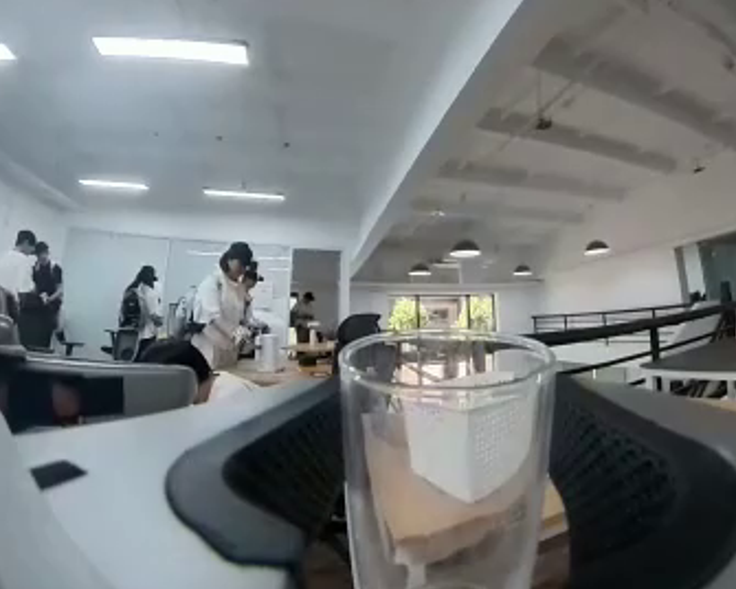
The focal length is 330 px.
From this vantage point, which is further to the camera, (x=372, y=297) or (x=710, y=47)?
(x=372, y=297)

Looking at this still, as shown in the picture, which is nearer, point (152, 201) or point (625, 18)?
point (625, 18)

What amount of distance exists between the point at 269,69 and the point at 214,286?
2.401 meters

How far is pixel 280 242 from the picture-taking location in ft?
20.034

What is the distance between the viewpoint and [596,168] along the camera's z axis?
482.0 centimetres

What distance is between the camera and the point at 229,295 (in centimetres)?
272.2

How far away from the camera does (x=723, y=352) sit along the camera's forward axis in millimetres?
1371

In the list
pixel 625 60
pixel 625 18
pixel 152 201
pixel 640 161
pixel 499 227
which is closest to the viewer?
pixel 625 18

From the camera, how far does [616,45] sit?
6.793 ft

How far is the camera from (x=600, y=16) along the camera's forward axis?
179.6cm

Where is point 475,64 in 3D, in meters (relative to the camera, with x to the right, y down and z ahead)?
(0.417, -0.950, 1.122)

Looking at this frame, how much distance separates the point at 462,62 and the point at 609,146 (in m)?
4.535

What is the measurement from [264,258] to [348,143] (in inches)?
100.54

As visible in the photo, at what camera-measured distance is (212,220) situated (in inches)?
234.50

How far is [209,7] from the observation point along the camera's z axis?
2.298 meters

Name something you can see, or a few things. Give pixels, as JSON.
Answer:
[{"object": "cup", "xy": [447, 526]}]

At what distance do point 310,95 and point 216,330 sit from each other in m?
2.838

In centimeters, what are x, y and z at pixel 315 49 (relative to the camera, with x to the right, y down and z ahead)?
(-64.9, -239.7, 283.6)
